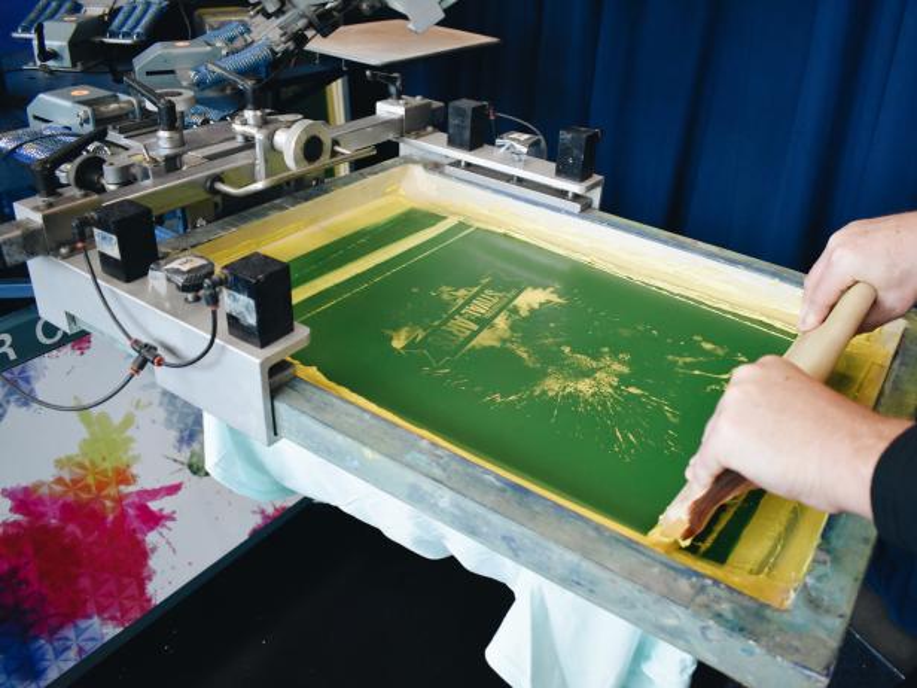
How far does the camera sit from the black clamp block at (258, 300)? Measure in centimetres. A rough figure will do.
About 93 centimetres.
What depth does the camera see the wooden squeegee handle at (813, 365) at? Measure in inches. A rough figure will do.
That's 38 inches.
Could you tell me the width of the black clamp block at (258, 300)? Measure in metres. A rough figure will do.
0.06 metres wide.
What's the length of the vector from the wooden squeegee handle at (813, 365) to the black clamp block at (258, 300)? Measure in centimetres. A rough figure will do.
47 centimetres
